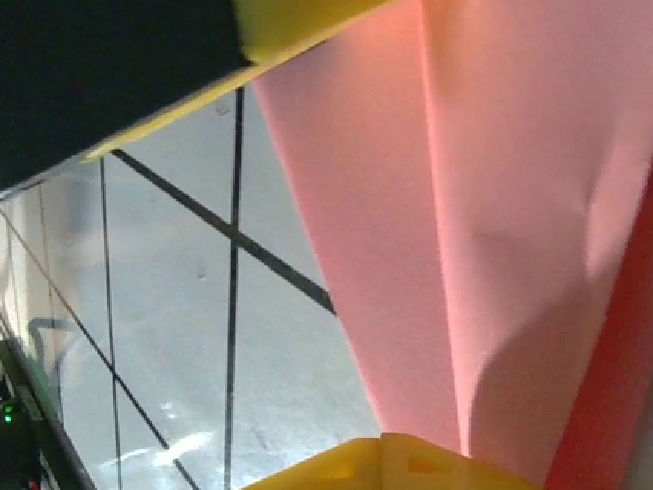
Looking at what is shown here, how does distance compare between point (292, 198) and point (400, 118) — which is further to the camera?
point (292, 198)

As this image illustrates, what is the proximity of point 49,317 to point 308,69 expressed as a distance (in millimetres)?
288

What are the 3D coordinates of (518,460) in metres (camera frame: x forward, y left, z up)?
(0.089, -0.029, -0.033)

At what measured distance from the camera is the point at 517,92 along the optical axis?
0.080 metres

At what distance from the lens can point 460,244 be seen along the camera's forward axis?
0.092 m

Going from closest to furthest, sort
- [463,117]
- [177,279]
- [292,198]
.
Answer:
[463,117], [292,198], [177,279]

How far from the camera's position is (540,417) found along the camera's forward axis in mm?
85

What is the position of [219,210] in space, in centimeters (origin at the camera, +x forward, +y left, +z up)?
(15.8, 2.7, 0.9)

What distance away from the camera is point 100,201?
0.238 meters

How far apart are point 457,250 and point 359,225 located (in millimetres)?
25

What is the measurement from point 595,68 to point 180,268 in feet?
0.463

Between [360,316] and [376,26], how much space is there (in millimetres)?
53

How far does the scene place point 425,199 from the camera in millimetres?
98

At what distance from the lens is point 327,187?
11.9 cm

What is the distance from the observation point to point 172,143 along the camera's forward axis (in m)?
0.174

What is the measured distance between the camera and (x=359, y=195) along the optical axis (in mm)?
111

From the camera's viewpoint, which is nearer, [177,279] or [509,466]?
[509,466]

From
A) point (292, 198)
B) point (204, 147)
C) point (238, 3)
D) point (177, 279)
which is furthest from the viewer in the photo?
point (177, 279)

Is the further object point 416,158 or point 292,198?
point 292,198

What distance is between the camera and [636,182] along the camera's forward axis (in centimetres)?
6.9

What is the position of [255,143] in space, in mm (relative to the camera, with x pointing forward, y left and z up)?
(138, 16, 23)

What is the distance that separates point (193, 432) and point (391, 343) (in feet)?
0.370

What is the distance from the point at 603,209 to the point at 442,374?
0.042 metres
